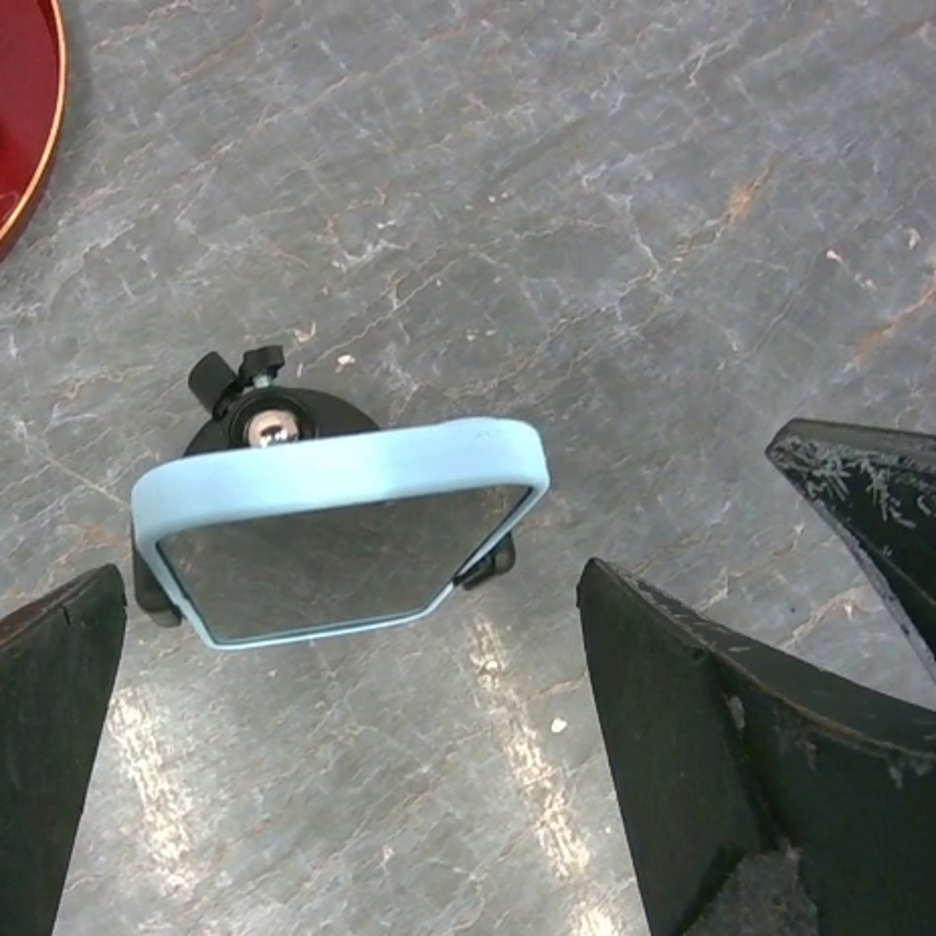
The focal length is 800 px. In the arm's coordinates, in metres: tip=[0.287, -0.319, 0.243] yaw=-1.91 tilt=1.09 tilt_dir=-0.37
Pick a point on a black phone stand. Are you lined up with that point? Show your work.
Black phone stand: pixel (253, 413)
Going straight down, the gripper lands at: (342, 606)
Gap right in the image ≈ -0.024 m
Gap up in the image ≈ 0.050 m
Image right, in the arm's axes = (cos(yaw), sin(yaw)) = (cos(-1.91), sin(-1.91)) = (-0.333, -0.943)
Image up, in the arm's axes = (-sin(yaw), cos(yaw)) = (0.943, -0.333)
Move = gap right * image right + gap up * image up = -0.024 * (-0.333, -0.943) + 0.050 * (0.943, -0.333) = (0.055, 0.006) m
Goal = tip + move = (0.287, -0.319) + (0.055, 0.006) = (0.342, -0.313) m
Length of the move = sqrt(0.055^2 + 0.006^2) = 0.055 m
Lined up (within 0.02 m)? 0.055 >= 0.02, so no
